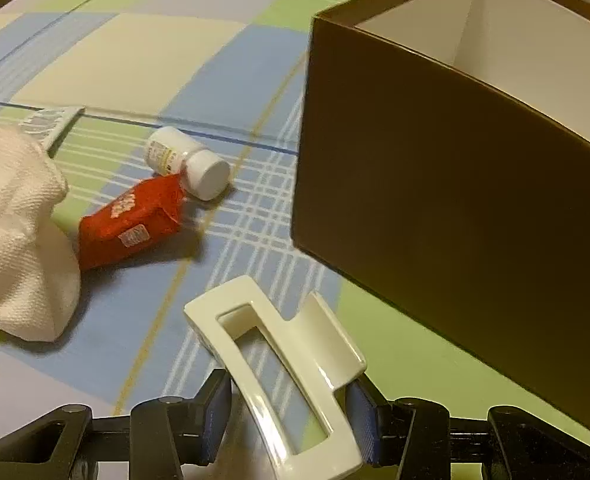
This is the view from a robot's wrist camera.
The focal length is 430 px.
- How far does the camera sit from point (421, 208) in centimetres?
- It's about 15.8 centimetres away.
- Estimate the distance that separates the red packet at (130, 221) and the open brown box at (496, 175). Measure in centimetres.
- My estimate is 15.4 centimetres.
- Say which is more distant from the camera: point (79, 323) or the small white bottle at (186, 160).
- I think the small white bottle at (186, 160).
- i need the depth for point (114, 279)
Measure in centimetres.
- I'd estimate 20.4 centimetres.
